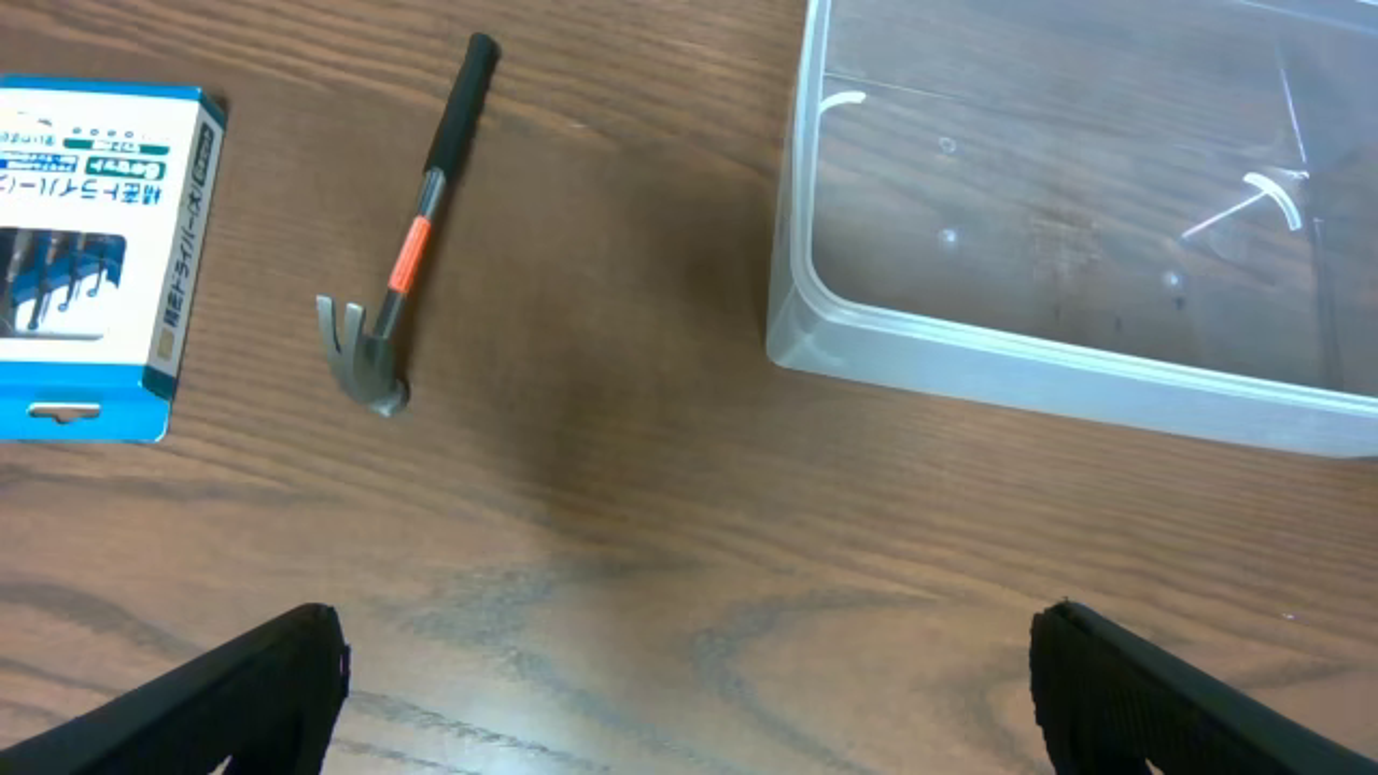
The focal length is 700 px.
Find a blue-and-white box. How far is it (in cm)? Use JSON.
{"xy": [108, 143], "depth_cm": 28.3}
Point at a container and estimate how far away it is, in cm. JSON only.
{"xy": [1079, 216], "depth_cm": 35.7}
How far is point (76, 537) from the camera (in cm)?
26.5
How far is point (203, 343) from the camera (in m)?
0.289
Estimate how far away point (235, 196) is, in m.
0.307
